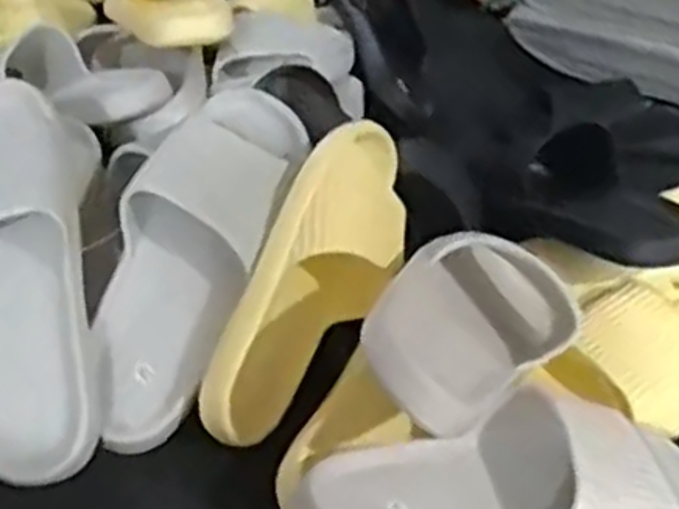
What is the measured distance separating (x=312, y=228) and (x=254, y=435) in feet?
0.47

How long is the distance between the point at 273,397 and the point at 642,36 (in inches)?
24.64

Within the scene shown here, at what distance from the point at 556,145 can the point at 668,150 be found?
0.743 feet

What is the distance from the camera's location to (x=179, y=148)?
670mm

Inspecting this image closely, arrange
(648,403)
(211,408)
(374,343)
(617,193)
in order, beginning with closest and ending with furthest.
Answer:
(374,343) → (211,408) → (648,403) → (617,193)

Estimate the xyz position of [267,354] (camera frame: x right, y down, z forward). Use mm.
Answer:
(-48, 66, 639)

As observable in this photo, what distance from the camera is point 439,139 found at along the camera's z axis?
2.978ft

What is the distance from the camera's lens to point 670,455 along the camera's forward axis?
65.5 centimetres

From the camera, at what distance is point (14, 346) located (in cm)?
59.5

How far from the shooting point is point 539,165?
2.888 ft

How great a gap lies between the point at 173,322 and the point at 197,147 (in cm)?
12.6

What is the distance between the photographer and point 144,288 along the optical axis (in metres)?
0.65

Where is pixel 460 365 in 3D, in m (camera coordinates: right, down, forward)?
(0.067, 0.064, 0.569)

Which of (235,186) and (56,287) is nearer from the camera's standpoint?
(56,287)

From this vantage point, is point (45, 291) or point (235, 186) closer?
point (45, 291)

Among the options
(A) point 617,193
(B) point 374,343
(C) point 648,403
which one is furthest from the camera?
(A) point 617,193

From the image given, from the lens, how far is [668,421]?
0.71 meters

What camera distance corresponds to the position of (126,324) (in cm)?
64.5

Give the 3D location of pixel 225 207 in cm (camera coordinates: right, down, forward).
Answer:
(-7.8, -3.2, 66.2)

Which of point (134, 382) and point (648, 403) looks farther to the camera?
point (648, 403)

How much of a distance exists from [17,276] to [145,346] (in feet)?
0.33

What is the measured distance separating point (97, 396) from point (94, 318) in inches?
2.14

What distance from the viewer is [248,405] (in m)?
0.63
